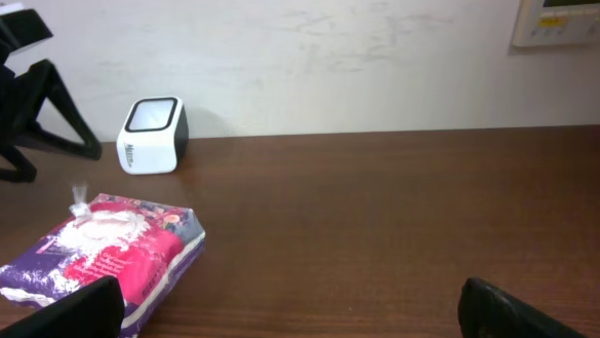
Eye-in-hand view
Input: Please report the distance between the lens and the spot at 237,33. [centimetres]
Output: About 55.0 centimetres.
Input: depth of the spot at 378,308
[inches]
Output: About 11.3 inches.
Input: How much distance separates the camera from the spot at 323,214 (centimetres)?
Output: About 40.9 centimetres.
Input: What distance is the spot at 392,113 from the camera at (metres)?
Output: About 0.617 metres.
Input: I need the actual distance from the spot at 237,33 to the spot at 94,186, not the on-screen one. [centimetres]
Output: About 33.0 centimetres.
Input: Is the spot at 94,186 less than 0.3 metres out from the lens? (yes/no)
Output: No.
